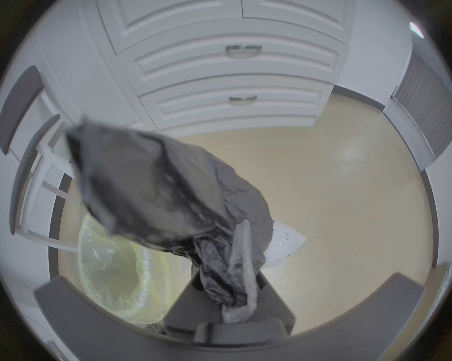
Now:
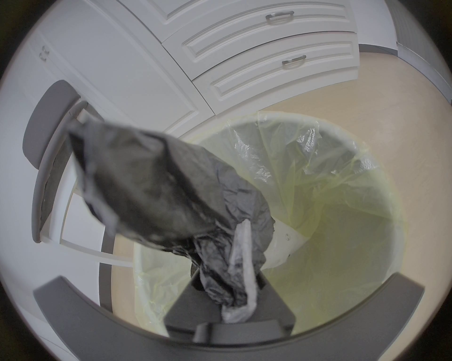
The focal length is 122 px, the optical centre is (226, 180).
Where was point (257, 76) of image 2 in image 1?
[201, 105]
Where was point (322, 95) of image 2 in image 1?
[262, 136]
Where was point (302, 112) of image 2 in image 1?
[232, 150]
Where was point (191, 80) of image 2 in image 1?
[138, 96]
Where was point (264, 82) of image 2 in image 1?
[207, 112]
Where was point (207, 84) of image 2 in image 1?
[152, 102]
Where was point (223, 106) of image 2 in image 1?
[165, 124]
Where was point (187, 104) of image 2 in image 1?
[133, 115]
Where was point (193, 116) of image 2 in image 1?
[138, 126]
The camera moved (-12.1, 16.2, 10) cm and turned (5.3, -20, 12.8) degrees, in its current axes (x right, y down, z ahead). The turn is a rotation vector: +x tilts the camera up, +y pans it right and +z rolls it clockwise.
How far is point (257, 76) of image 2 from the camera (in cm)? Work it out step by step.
Same point in image 1: (201, 105)
Lens distortion: too large to triangulate
Depth by eye ≈ 37.8 cm
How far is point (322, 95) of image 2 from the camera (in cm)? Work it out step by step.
Same point in image 1: (262, 136)
Lens distortion: too large to triangulate
Depth by eye ≈ 37.7 cm
